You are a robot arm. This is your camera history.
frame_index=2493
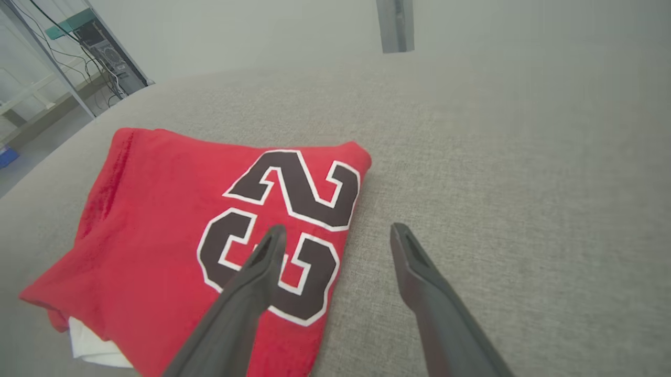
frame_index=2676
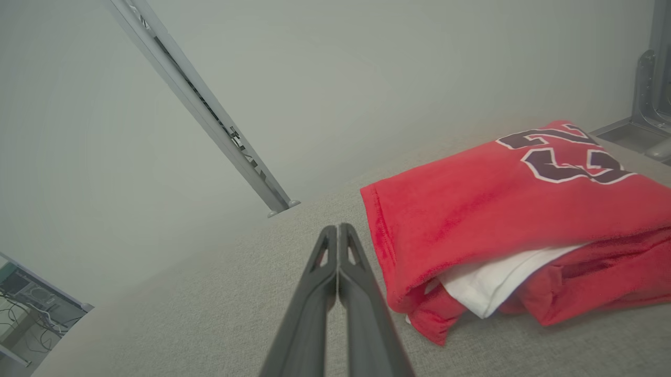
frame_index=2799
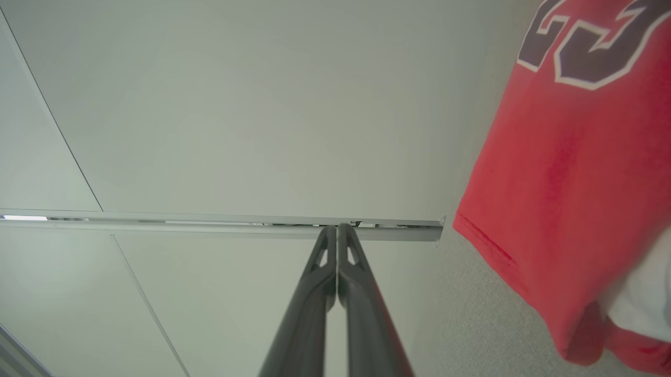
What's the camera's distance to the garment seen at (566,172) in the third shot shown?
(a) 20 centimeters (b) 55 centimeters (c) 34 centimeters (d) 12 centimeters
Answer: (d) 12 centimeters
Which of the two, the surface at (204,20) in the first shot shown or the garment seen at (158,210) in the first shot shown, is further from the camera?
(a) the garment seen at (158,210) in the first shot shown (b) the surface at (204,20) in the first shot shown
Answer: (b) the surface at (204,20) in the first shot shown
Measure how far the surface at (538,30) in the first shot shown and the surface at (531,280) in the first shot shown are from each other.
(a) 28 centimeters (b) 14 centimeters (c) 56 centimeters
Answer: (c) 56 centimeters
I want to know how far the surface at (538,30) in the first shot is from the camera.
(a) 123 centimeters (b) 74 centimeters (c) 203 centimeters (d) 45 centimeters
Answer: (d) 45 centimeters
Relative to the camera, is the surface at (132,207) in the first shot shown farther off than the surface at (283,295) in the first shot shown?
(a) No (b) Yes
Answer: (b) Yes
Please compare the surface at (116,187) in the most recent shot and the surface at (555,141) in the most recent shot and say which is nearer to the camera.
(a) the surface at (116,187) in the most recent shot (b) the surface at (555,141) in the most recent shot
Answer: (b) the surface at (555,141) in the most recent shot
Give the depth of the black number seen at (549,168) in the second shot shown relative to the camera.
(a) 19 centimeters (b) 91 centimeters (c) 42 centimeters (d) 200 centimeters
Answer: (a) 19 centimeters
